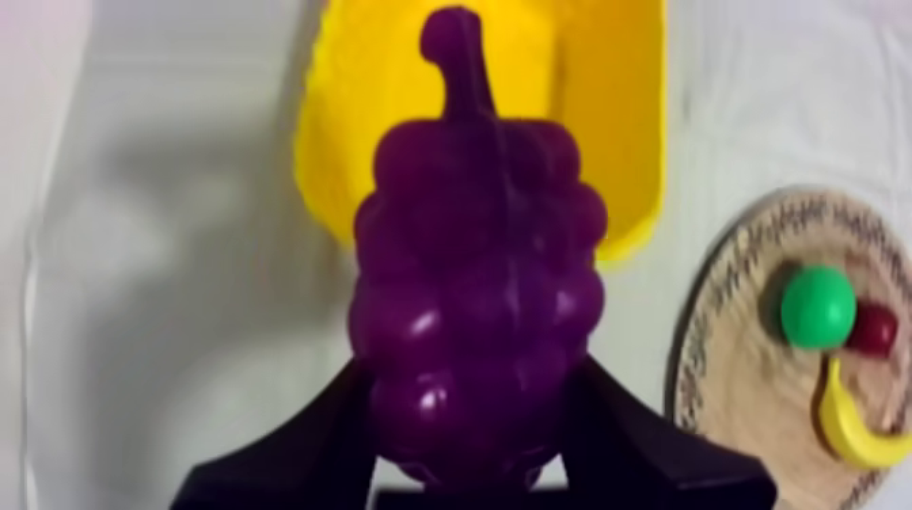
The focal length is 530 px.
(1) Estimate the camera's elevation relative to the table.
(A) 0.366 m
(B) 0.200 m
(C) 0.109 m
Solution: A
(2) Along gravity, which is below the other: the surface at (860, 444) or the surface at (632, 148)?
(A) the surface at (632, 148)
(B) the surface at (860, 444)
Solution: B
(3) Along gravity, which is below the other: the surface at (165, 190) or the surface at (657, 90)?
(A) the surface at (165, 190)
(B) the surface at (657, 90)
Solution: A
